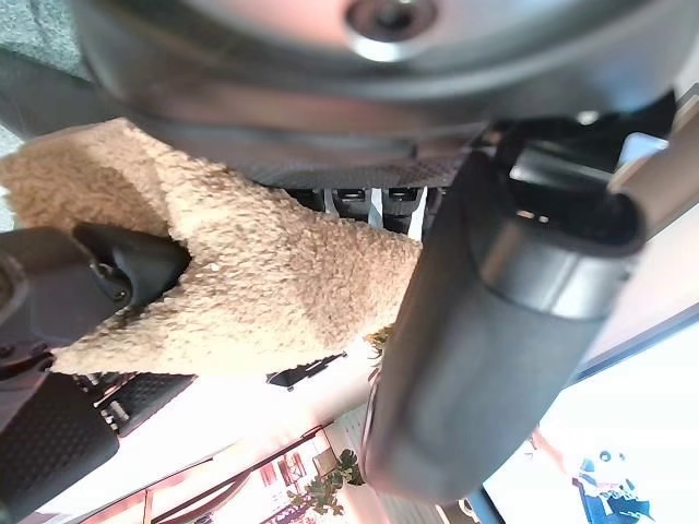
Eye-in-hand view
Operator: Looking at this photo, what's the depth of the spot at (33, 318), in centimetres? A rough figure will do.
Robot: Roughly 7 cm.
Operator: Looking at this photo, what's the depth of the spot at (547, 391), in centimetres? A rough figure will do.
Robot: Roughly 7 cm.
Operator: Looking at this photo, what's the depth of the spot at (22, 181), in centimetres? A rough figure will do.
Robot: Roughly 10 cm.
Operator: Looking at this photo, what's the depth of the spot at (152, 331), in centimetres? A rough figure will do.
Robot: Roughly 9 cm.
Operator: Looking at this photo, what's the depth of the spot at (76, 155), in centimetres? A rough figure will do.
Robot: Roughly 10 cm.
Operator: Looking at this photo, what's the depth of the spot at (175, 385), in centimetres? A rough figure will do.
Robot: Roughly 17 cm.
